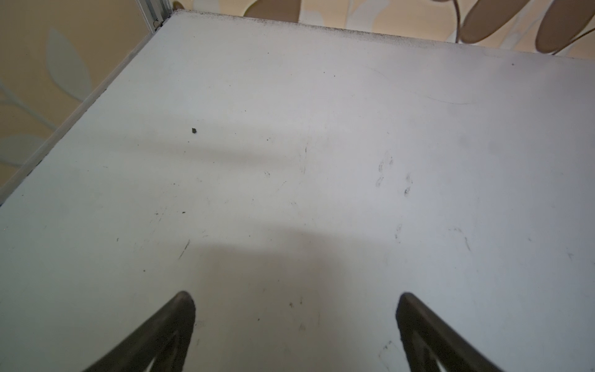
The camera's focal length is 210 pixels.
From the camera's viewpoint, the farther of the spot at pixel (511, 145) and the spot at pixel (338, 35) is the spot at pixel (338, 35).
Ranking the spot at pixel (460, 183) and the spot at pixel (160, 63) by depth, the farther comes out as the spot at pixel (160, 63).
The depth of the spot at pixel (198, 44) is 11 inches.
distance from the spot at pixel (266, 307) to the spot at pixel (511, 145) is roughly 11 inches
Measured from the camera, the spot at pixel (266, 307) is 5 inches away.
